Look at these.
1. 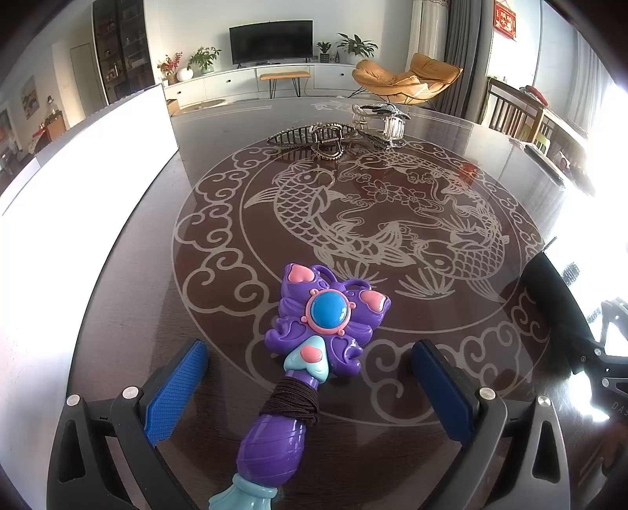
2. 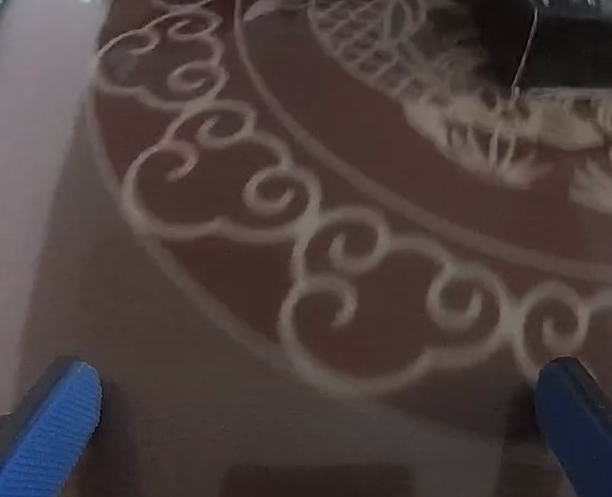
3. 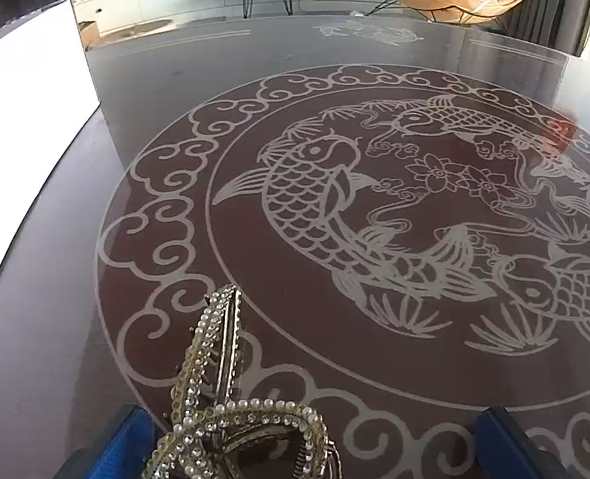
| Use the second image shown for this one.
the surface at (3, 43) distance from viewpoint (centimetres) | 19 |
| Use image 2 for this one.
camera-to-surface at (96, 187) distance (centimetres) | 15 |
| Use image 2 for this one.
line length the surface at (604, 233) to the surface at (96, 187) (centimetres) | 15 |
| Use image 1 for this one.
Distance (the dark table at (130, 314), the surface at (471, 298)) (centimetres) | 23 |
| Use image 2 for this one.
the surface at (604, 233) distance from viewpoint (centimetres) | 14 |
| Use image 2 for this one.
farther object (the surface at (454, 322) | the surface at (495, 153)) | surface at (495, 153) |
